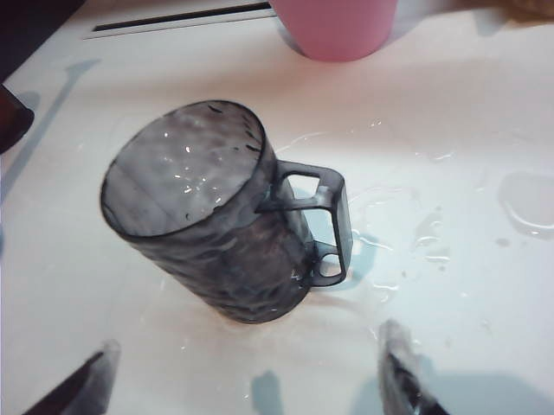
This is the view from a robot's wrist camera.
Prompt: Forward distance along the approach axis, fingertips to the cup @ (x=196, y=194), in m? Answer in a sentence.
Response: Looking down the gripper's axis, the fingertips are behind the cup @ (x=196, y=194) by 0.126 metres.

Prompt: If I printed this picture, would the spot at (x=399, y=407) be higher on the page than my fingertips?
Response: No.

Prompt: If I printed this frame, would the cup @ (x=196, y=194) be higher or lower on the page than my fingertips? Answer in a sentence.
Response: The cup @ (x=196, y=194) is higher in the frame.

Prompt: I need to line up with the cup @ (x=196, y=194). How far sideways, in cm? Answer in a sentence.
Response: With respect to the gripper tips, the lateral displacement of the cup @ (x=196, y=194) is 4.1 centimetres to the left.

